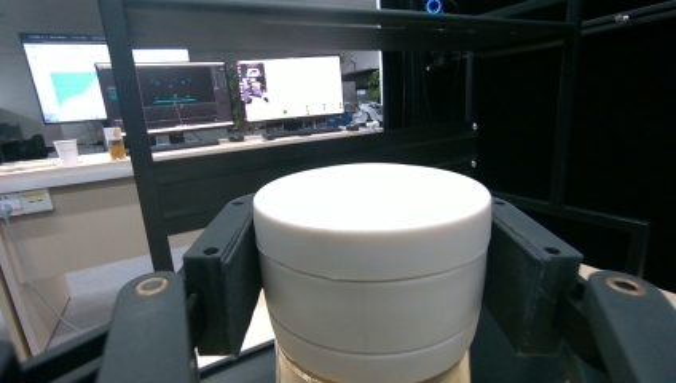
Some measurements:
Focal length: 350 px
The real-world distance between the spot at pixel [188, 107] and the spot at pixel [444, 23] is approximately 1.67 m.
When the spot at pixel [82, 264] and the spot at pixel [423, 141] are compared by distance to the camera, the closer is the spot at pixel [423, 141].
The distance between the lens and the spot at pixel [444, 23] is 0.23 m.
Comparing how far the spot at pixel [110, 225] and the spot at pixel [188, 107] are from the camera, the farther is the spot at pixel [188, 107].
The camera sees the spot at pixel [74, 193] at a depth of 1.20 m.
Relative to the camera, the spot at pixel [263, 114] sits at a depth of 1.80 m.
